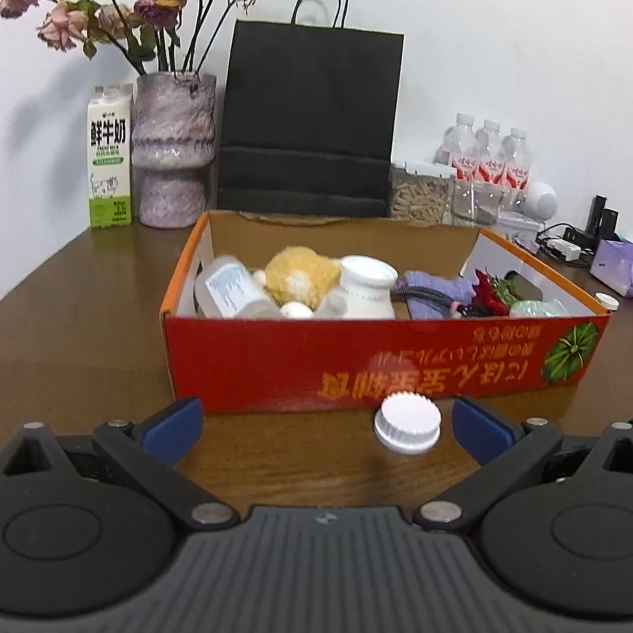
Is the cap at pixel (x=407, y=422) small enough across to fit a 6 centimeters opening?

Yep.

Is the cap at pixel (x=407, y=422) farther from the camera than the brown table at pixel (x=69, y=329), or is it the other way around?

The brown table.

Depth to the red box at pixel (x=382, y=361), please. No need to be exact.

About 23 centimeters.

